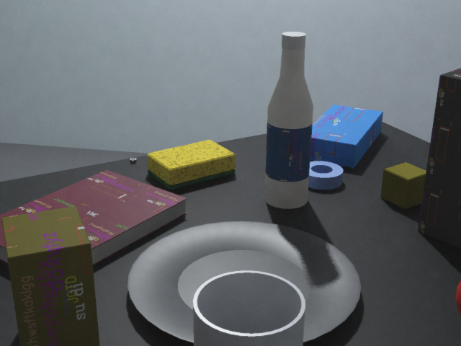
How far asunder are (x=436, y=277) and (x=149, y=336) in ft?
1.080

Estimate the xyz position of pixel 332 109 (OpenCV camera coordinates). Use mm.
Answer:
(181, -112, 1152)

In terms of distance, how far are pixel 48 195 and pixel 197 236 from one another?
0.220 m

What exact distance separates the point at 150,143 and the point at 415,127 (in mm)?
1370

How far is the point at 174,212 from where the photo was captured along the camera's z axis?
2.768 ft

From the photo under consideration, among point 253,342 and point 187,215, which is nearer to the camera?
point 253,342

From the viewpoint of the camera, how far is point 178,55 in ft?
10.660

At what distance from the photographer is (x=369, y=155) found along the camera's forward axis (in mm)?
1061

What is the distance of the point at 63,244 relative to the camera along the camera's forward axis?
537mm

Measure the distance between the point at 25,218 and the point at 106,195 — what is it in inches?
11.14

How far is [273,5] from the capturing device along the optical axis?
3.073 m

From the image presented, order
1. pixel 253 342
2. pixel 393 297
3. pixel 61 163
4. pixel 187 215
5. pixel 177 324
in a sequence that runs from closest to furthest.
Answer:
pixel 253 342, pixel 177 324, pixel 393 297, pixel 187 215, pixel 61 163

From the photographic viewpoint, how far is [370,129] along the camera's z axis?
107.4 centimetres

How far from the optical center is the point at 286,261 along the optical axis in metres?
0.748

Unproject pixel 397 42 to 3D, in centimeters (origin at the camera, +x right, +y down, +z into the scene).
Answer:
(78.4, -61.5, 304.5)

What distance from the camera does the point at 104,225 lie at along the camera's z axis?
0.783m
